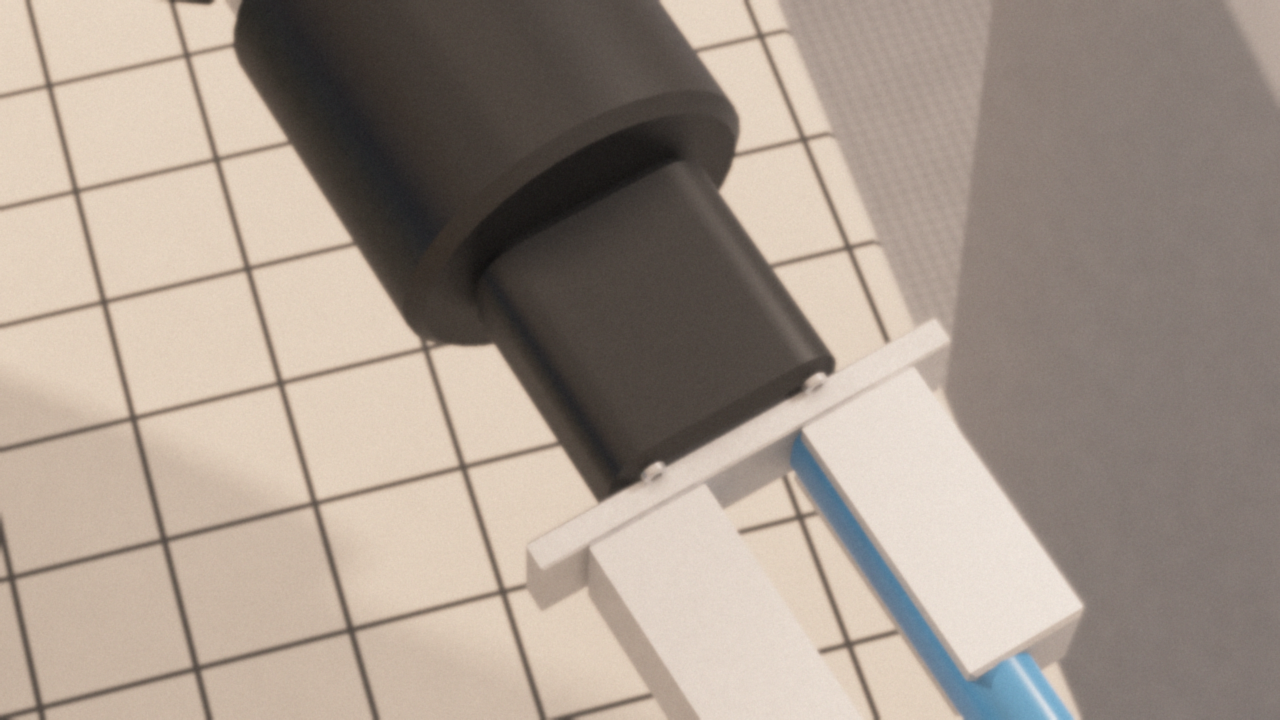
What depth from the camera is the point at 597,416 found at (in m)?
0.608

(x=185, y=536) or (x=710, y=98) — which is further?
(x=185, y=536)

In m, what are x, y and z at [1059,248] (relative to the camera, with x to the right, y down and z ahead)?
(0.187, -0.050, 1.519)

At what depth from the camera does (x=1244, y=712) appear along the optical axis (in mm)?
1418

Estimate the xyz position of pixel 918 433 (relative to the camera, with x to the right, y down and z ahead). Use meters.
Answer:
(0.050, 0.013, 0.611)

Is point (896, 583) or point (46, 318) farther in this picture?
point (46, 318)

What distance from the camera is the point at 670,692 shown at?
1.962ft

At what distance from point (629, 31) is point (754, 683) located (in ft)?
0.401

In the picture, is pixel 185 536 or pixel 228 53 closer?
pixel 185 536

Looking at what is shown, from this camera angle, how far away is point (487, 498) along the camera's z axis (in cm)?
85.6

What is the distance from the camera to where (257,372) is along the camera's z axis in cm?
87.9

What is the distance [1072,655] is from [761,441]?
3.514 feet

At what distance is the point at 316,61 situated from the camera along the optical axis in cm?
62.8

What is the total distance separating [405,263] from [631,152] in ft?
0.150

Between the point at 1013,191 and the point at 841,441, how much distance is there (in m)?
0.972

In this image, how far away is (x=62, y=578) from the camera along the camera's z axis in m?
0.843

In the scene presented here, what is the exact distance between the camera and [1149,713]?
61.13 inches

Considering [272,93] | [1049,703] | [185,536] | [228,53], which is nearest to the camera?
[1049,703]

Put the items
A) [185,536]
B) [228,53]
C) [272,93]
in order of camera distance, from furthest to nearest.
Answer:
1. [228,53]
2. [185,536]
3. [272,93]

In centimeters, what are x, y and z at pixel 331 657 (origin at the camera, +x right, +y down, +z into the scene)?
(-7.5, 7.2, 82.9)

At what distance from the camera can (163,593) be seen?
840mm

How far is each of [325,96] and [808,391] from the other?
10.4cm

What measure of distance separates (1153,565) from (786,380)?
0.908m
